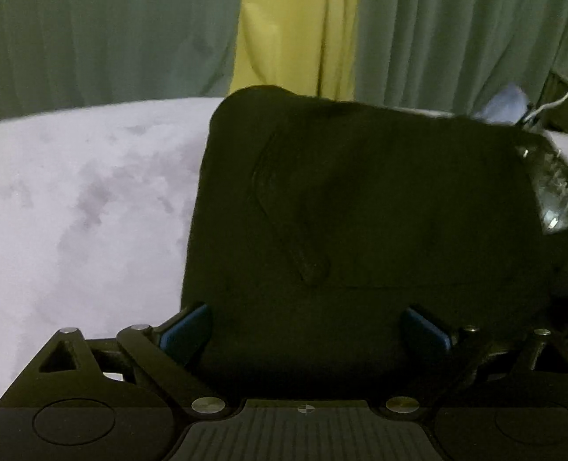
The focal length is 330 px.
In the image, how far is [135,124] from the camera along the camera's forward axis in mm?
324

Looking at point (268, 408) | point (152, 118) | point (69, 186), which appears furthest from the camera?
point (152, 118)

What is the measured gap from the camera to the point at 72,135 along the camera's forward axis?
30.9 cm

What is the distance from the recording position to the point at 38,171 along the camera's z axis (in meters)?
0.260

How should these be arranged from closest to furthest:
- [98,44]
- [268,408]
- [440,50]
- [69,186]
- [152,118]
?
1. [268,408]
2. [69,186]
3. [152,118]
4. [98,44]
5. [440,50]

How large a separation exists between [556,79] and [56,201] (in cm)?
167.0

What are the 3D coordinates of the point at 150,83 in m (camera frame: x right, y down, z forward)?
(-0.416, -0.451, 0.900)

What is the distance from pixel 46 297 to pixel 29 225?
81 mm

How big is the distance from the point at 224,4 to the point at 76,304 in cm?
88.6

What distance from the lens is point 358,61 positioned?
0.967 meters

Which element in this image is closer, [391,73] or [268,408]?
[268,408]

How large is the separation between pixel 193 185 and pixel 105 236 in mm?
79

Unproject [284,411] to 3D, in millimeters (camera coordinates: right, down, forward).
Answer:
(0, 37, 61)

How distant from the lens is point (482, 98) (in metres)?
1.125

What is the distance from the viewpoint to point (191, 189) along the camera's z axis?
9.92 inches

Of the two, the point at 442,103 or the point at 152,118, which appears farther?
the point at 442,103

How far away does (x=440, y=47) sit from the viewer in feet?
3.157

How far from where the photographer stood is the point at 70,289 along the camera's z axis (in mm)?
180

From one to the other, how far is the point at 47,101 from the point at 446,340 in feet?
4.225

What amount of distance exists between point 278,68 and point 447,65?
2.111 ft

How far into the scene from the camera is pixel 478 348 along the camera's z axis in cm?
7.9

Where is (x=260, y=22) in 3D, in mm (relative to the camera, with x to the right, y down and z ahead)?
(-74, -569, 788)

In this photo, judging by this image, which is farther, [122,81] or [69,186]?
[122,81]
